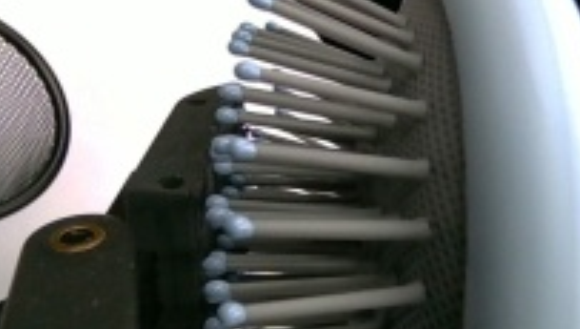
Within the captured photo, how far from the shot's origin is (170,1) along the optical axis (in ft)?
1.514

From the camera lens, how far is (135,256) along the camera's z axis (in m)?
0.076

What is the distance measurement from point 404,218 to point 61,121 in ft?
0.637

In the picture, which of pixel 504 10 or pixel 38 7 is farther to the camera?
pixel 38 7

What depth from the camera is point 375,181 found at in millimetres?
88

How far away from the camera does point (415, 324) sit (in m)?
0.079

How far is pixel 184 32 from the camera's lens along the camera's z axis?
0.458 metres

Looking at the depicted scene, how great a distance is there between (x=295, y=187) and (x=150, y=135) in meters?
0.320

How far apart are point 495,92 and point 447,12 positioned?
0.016 m

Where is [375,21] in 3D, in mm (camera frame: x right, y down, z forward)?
(13, -21, 90)

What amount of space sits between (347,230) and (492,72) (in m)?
0.027

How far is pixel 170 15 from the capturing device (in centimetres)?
45.4

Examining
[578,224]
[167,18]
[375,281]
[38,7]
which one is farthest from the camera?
[167,18]

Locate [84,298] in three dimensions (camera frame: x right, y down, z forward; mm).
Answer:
(-22, 14, 68)

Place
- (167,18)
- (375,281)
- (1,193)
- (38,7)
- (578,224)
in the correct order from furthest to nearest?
(167,18), (38,7), (1,193), (375,281), (578,224)

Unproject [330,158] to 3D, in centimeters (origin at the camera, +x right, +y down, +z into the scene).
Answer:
(0.6, -0.1, 8.4)

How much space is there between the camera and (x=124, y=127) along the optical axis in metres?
0.386

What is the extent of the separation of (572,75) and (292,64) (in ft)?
0.128

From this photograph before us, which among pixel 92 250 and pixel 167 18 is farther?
pixel 167 18

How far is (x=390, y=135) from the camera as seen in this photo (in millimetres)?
89

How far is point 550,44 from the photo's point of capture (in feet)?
0.224

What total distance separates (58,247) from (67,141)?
178 millimetres
